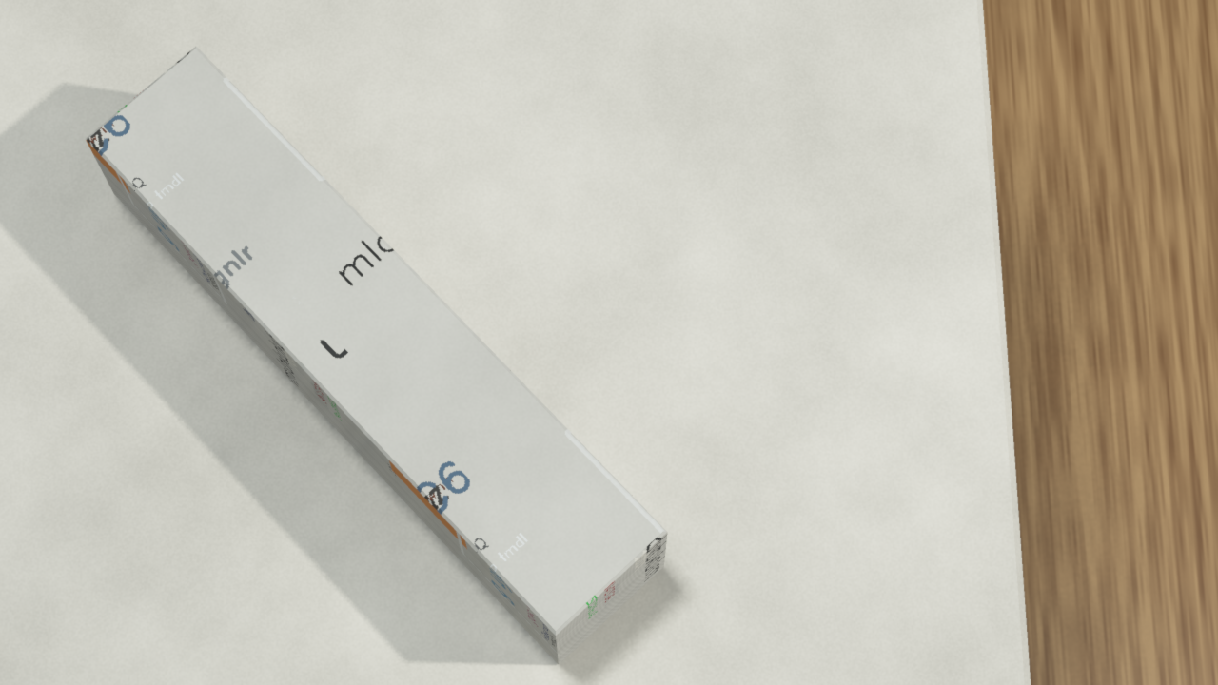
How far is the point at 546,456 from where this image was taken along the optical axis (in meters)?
0.689

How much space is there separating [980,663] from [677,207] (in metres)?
0.154

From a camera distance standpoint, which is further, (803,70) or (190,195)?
(803,70)

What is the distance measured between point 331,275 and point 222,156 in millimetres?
45

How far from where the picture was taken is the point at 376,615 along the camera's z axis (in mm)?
723

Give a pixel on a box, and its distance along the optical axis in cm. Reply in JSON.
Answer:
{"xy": [380, 355], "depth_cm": 69.7}

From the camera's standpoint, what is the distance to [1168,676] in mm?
1621

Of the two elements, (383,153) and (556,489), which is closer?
(556,489)

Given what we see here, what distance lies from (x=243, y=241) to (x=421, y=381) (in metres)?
0.062

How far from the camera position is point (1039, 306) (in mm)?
1688

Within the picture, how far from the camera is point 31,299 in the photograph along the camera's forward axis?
749mm

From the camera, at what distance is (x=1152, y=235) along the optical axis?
1702 mm

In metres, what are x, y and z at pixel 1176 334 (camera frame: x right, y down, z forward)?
(0.359, -0.005, 1.683)

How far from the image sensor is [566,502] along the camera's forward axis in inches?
26.99

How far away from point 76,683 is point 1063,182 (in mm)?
1104

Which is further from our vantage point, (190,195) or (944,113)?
(944,113)

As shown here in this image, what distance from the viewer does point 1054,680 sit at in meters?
1.620

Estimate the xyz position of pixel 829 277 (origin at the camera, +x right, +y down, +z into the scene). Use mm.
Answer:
(62, -18, 751)
